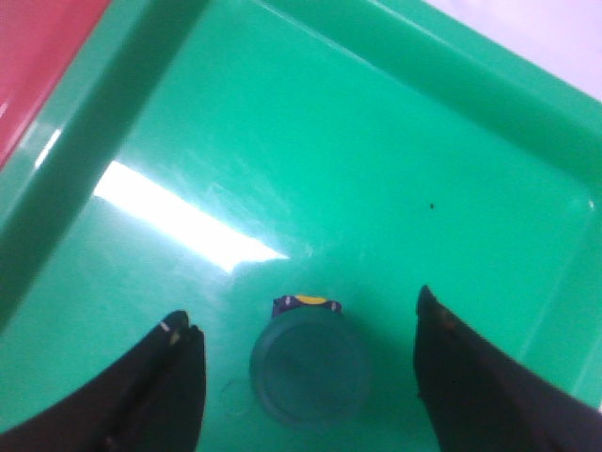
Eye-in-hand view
TCP aim correction toward the green tray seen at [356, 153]: right 2.5 cm, up 1.9 cm
the green tray distance along gripper axis: 13.0 cm
